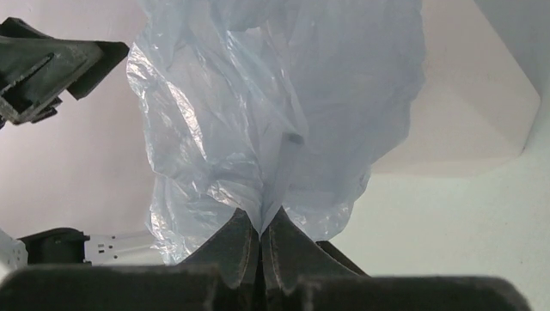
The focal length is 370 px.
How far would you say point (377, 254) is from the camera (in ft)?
1.796

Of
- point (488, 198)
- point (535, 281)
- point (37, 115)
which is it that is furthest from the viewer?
point (488, 198)

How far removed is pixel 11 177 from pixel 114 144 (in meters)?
0.203

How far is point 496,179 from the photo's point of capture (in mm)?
436

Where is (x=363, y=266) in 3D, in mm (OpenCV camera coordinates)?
(133, 168, 562)

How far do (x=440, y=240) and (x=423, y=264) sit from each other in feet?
0.134

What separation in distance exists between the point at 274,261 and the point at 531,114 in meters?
0.428

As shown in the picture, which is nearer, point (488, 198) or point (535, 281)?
point (535, 281)

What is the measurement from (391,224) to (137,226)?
2.102 ft

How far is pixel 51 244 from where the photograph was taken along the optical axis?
52.8cm

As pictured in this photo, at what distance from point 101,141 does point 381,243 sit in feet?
1.970

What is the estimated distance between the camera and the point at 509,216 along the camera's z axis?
42.1cm

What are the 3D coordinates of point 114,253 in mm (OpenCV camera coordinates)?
(-244, 150, 556)

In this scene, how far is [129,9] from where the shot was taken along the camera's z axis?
2.340ft

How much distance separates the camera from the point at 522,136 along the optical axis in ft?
1.309

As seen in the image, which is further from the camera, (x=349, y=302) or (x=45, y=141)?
(x=45, y=141)

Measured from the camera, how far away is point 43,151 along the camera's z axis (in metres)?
0.725

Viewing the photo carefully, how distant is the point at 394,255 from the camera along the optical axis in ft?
1.724

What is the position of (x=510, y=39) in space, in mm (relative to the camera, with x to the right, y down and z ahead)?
(279, -138, 443)

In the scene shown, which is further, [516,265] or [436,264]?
[436,264]

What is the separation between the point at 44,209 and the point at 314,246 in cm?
85.3

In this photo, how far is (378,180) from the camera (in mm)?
560

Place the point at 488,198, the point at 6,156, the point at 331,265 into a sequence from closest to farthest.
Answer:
the point at 331,265 < the point at 488,198 < the point at 6,156
